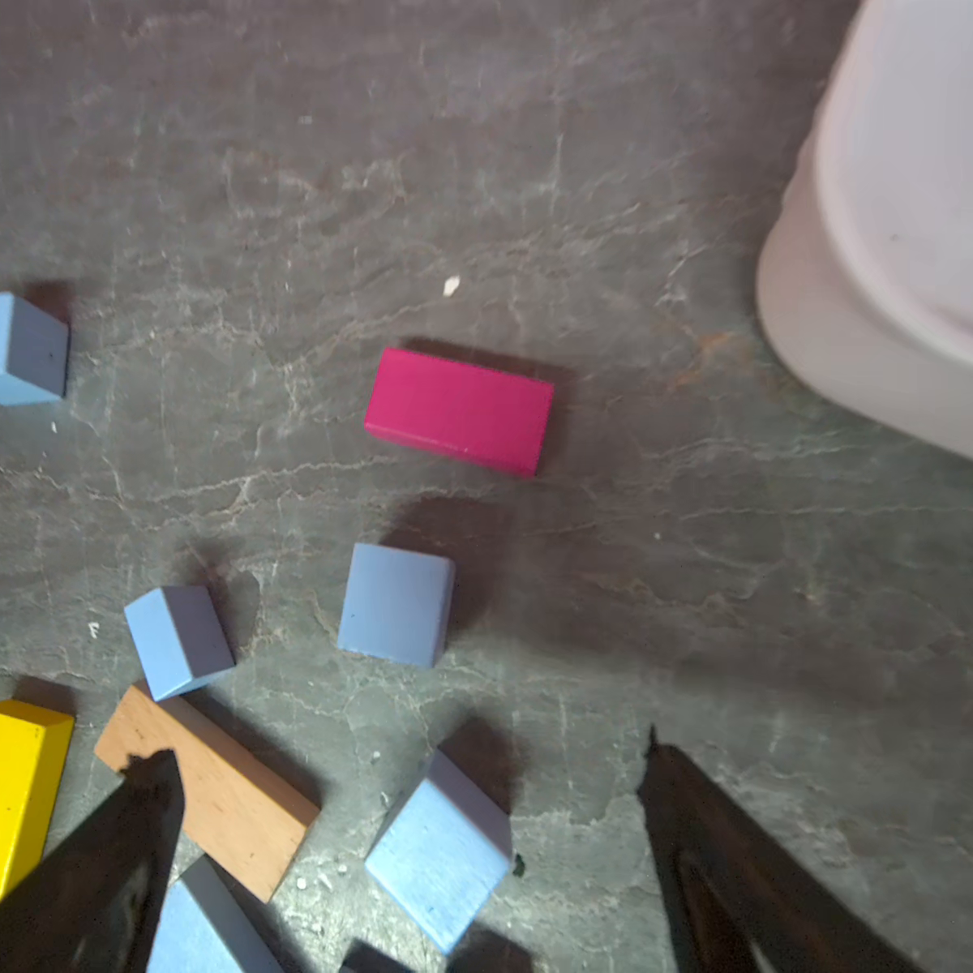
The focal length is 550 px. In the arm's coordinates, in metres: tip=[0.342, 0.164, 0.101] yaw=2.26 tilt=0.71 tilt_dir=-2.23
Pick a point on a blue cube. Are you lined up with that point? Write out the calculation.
Blue cube: at (439, 850)
Going straight down, the gripper lands at: (459, 706)
Gap right in the image ≈ -0.003 m
Gap up in the image ≈ -0.030 m
Image right, in the arm's axes = (cos(yaw), sin(yaw)) = (cos(2.26), sin(2.26)) = (-0.636, 0.772)
Image up, in the arm's axes = (-sin(yaw), cos(yaw)) = (-0.772, -0.636)
Move = gap right × image right + gap up × image up = -0.003 × (-0.636, 0.772) + (-0.030) × (-0.772, -0.636) = (0.025, 0.017) m
Goal = tip + move = (0.342, 0.164) + (0.025, 0.017) = (0.367, 0.181) m
Distance to move = √(0.025² + 0.017²) = 0.030 m
Lined up (within 0.02 m)? 0.030 ≥ 0.02, so no
